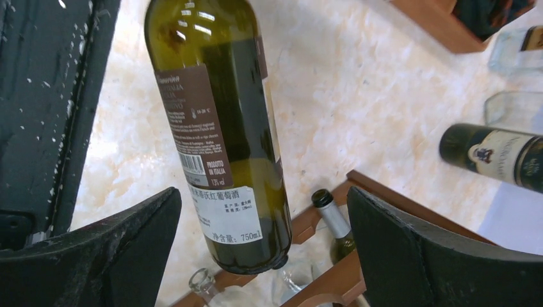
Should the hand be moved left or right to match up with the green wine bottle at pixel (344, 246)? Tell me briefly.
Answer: Looks like right.
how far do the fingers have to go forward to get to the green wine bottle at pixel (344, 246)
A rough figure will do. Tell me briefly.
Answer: 72 millimeters along the approach axis.
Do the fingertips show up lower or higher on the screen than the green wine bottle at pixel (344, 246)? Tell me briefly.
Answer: The fingertips are higher in the 2D image.
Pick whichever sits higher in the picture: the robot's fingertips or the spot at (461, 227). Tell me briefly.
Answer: The robot's fingertips are higher in the picture.
